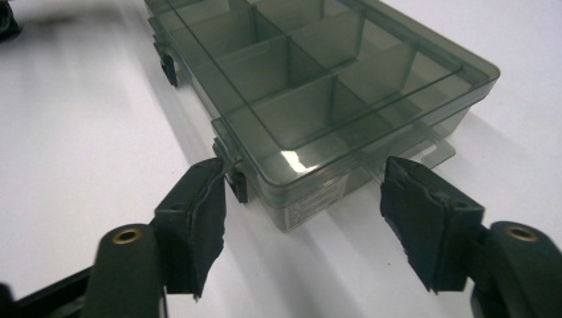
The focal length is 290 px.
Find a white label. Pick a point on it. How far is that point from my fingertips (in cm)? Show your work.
Where the fingertips would meet: at (303, 175), depth ≈ 11.2 cm
White label: at (326, 195), depth ≈ 14.0 cm
Ahead = object depth - fingertip depth = 14.0 - 11.2 = 2.8 cm
Right of the fingertips ≈ 1.4 cm
Down from the fingertips ≈ 1.1 cm
Total distance = sqrt(ahead^2 + right^2 + down^2) = sqrt(2.8^2 + 1.4^2 + 1.1^2) = 3.3 cm
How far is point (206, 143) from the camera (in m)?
0.186
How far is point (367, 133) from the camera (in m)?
0.125
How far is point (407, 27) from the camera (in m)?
0.175
